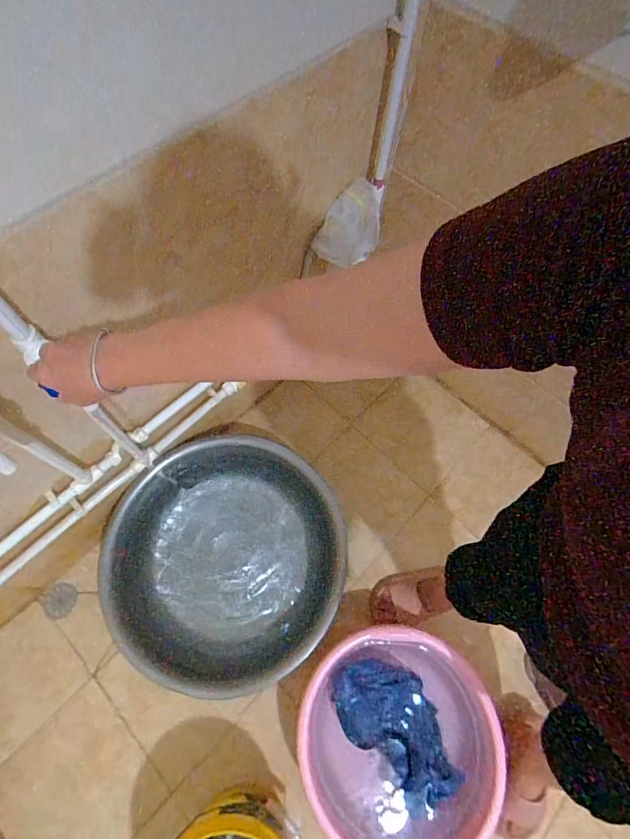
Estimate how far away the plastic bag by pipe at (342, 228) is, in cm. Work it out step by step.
Edges: (376, 187), (329, 265)
Real size ≈ 18.9 cm
Apparent size = √((376 − 329)² + (265 − 187)²) = 91 px
Focal length ≈ 430 px
Depth = focal length × real size ÷ apparent size = 430 × 18.9 ÷ 91 = 89.3 cm
